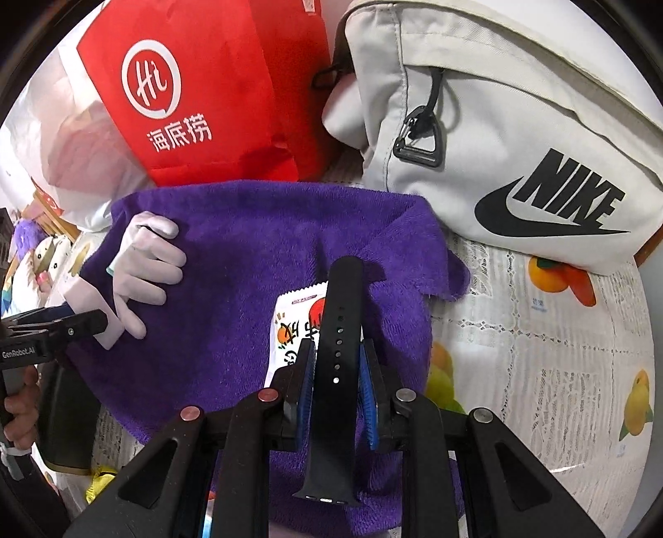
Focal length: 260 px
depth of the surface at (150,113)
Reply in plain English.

About 15.0 cm from the camera.

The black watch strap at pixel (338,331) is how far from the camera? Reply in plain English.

11.8 cm or so.

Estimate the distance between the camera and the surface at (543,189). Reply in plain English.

11.2 cm.

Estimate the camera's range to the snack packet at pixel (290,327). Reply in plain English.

It's roughly 15.0 cm from the lens.

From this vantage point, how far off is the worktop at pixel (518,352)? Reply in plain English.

Around 13.7 cm.

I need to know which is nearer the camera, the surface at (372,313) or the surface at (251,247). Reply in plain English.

It looks like the surface at (372,313) is nearer.

